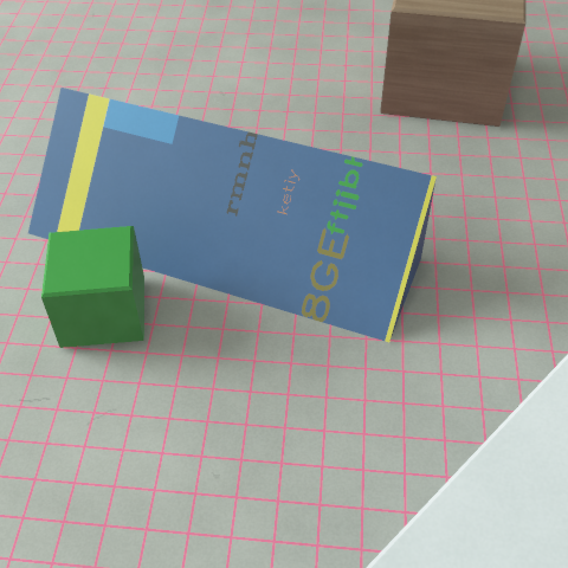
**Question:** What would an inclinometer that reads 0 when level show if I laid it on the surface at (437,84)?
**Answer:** ~90 deg

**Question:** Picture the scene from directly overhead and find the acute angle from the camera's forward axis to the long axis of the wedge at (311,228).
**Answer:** ~68 deg

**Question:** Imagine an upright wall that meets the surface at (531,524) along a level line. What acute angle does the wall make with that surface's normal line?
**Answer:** ~0 deg

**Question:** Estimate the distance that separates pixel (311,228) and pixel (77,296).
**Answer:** ~3.0 in

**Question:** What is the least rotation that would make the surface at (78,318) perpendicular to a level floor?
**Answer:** ~0 deg

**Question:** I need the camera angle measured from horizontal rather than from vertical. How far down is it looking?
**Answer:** ~49 deg

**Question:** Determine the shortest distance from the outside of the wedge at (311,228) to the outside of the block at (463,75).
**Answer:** ~2.8 in

